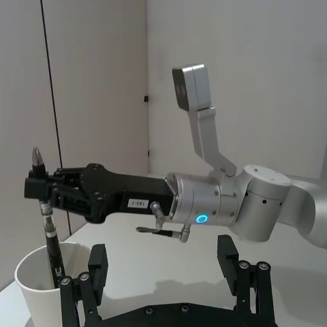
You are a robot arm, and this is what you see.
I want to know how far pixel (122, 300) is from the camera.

406 millimeters

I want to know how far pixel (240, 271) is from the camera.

154 millimeters

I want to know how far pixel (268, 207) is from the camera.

297 millimeters

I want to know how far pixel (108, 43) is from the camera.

617 millimeters

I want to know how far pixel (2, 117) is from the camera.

387 millimeters

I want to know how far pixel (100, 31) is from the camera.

582 millimeters

